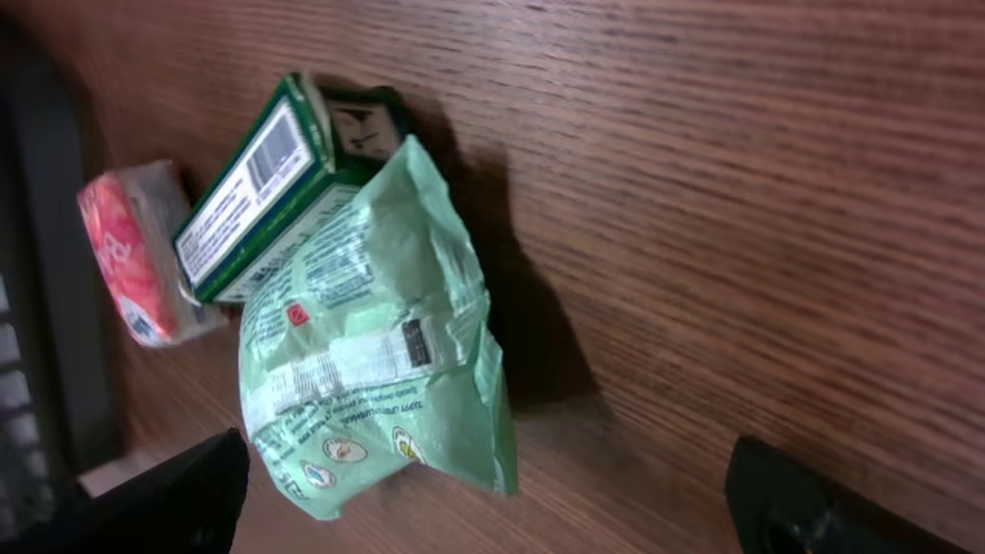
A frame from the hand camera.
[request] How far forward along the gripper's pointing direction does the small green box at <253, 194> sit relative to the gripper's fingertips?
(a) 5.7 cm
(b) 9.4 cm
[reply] a
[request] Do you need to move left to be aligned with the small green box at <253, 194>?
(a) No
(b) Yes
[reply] b
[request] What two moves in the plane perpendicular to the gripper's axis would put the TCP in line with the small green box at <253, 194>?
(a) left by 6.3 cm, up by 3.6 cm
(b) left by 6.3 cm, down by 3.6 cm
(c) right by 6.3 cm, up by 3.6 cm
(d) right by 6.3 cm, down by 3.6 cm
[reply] a
